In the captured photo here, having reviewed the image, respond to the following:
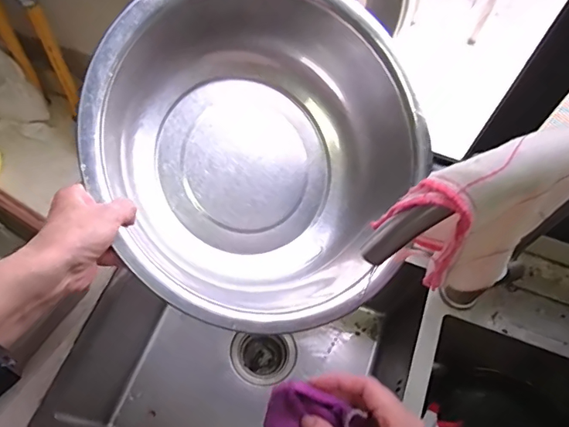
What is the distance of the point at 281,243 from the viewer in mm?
570

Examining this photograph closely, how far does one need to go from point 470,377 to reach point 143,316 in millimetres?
538

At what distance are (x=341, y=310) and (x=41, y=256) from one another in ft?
0.928

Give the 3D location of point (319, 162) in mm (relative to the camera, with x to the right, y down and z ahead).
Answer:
(43, -62, 599)

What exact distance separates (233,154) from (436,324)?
35.9 centimetres

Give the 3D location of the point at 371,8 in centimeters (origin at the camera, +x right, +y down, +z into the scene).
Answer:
(14.0, -32.9, 80.8)

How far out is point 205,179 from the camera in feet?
1.794

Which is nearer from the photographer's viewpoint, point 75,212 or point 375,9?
point 75,212

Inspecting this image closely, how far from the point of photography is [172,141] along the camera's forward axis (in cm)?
53.8

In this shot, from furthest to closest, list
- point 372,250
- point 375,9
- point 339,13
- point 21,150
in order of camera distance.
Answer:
point 375,9 > point 21,150 > point 339,13 > point 372,250

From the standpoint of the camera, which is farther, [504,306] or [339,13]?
[504,306]

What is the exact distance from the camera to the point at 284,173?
58.1cm

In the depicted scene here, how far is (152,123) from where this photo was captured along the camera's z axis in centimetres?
52.4

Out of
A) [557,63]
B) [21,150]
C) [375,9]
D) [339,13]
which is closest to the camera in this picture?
[557,63]

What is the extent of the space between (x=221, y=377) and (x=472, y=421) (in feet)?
1.349

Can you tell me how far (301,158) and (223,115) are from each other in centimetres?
10.6

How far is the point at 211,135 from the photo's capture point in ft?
1.813

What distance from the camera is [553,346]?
65.8cm

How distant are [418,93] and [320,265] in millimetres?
429

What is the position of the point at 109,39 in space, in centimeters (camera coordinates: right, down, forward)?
(-15.1, -14.8, 42.2)

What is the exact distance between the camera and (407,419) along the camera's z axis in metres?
0.318

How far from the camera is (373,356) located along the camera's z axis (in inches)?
32.00

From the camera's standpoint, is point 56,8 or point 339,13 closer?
point 339,13
